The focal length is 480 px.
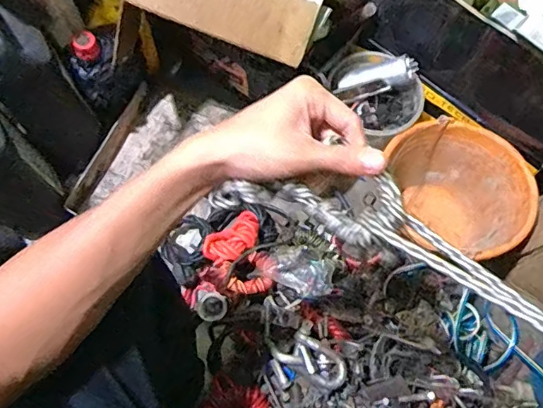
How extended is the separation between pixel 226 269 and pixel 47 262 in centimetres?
47.1

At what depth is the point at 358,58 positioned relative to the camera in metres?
0.882

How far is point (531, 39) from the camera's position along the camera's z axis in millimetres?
611

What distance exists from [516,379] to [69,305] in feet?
2.515

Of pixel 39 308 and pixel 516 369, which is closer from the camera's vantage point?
pixel 39 308

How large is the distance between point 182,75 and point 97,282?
2.579 feet

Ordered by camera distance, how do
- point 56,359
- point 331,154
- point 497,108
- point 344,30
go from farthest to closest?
point 344,30 > point 497,108 > point 56,359 > point 331,154

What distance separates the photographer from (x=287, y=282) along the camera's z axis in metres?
0.801

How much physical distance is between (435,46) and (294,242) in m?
0.404

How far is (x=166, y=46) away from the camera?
1008mm

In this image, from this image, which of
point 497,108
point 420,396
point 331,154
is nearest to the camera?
point 331,154

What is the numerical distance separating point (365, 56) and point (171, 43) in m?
0.408

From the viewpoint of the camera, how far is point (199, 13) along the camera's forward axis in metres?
0.686

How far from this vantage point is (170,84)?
41.68 inches

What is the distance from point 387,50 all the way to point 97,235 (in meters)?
0.686

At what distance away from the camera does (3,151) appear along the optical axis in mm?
708

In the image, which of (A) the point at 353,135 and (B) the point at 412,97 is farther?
(B) the point at 412,97

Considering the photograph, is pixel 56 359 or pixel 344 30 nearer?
pixel 56 359

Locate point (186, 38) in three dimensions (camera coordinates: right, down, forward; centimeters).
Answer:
(-18.1, -35.1, 102.7)

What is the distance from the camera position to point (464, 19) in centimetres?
71.3

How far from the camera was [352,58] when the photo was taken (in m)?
0.884

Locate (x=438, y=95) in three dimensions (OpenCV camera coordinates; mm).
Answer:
(302, -195, 863)

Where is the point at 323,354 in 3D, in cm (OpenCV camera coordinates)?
(7.3, 21.4, 68.1)
